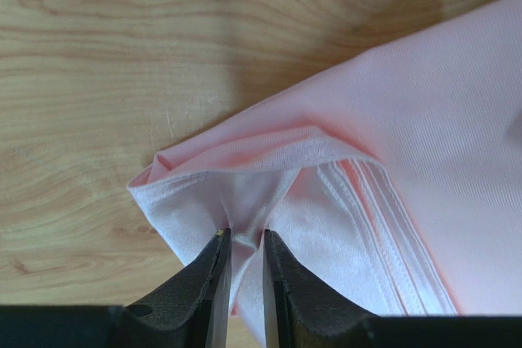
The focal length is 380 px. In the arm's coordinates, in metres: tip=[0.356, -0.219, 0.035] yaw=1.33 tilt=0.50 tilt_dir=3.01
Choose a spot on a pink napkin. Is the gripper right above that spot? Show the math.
Pink napkin: at (376, 164)
Spot straight below the gripper: (248, 229)
Offset right in the image ≈ 0.049 m
Offset up in the image ≈ 0.030 m
Image right, in the arm's axes = (cos(yaw), sin(yaw)) = (cos(1.33), sin(1.33)) = (0.238, 0.971)
Image up, in the arm's axes = (-sin(yaw), cos(yaw)) = (-0.971, 0.238)
Move = offset right × image right + offset up × image up = 0.049 × (0.238, 0.971) + 0.030 × (-0.971, 0.238) = (-0.017, 0.055) m
New position = tip + move = (0.356, -0.219) + (-0.017, 0.055) = (0.339, -0.164) m
Length of the move = √((-0.017)² + 0.055²) = 0.058 m
Lined up (within 0.02 m)? 0.058 ≥ 0.02, so no
